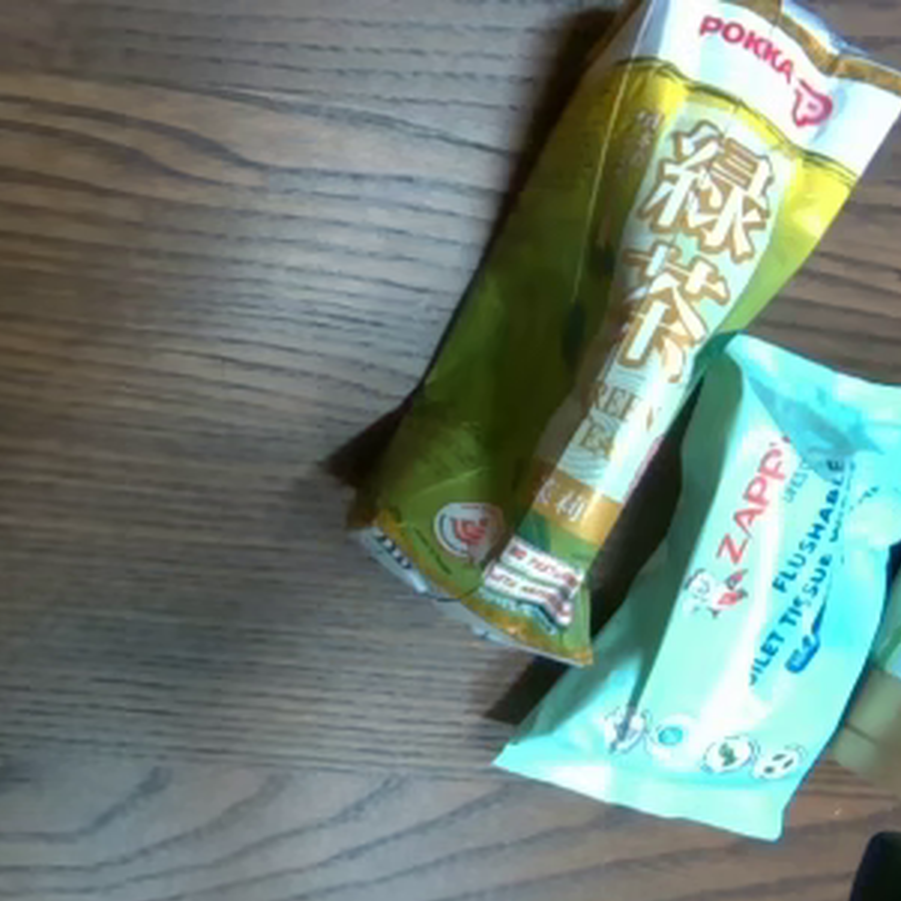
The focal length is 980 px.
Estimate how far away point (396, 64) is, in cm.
21.1
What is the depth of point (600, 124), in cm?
18.5
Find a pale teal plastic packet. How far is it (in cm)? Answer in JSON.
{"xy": [680, 731], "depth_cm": 23.2}
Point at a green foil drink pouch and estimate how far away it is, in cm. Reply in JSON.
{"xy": [725, 121], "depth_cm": 17.2}
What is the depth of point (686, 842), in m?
0.278
